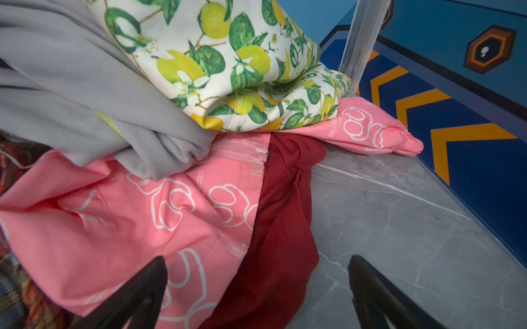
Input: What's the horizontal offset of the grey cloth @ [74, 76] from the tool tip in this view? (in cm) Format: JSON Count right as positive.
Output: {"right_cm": -9.7}
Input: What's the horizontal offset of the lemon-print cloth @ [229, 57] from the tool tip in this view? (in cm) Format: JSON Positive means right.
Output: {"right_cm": -1.7}
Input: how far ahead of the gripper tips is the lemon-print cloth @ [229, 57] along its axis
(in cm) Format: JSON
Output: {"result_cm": 7.5}
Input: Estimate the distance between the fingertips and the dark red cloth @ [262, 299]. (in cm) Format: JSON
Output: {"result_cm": 5.1}
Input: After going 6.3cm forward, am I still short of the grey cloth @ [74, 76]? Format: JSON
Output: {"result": false}
